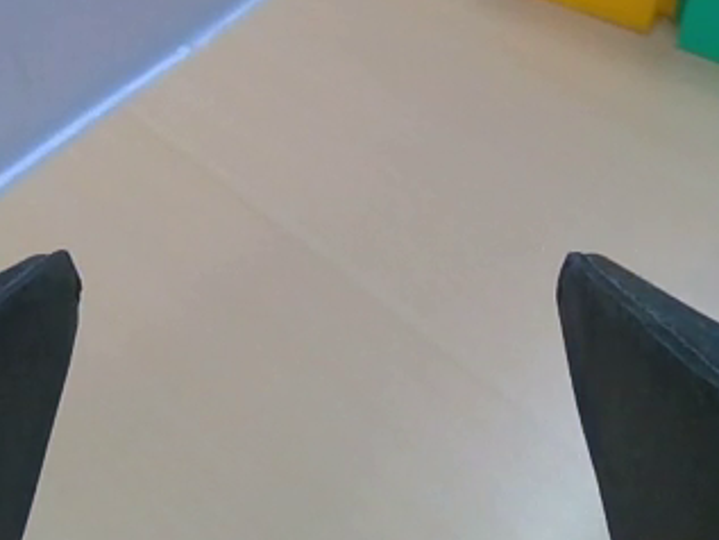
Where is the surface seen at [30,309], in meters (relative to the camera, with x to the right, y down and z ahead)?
(-0.049, 0.006, 0.132)

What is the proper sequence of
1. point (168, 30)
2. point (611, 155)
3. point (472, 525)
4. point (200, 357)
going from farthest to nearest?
1. point (168, 30)
2. point (611, 155)
3. point (200, 357)
4. point (472, 525)

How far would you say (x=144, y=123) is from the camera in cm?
55.8

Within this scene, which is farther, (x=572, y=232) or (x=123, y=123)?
(x=123, y=123)

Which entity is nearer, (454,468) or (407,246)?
(454,468)

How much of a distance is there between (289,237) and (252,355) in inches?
2.96

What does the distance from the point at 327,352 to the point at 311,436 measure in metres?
0.046

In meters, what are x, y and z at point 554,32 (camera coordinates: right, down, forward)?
(0.132, -0.160, 0.587)

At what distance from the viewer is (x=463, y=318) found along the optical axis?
1.565 ft

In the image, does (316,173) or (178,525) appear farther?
(316,173)

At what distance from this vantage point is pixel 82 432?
0.451m

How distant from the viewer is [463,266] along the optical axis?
1.621ft

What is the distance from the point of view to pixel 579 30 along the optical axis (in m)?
0.588

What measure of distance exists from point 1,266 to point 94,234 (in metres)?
0.054

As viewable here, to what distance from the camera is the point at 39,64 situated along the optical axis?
51.1 cm

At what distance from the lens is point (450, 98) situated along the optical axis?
559mm

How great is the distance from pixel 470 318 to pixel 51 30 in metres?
0.291

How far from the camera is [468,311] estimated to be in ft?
1.570

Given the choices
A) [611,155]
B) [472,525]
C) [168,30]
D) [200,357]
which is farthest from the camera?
[168,30]

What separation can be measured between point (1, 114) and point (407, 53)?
0.846 feet

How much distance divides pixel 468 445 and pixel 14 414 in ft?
1.103

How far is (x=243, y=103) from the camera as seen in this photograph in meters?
0.563

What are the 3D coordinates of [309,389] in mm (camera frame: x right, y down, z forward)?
(-25, 59, 459)
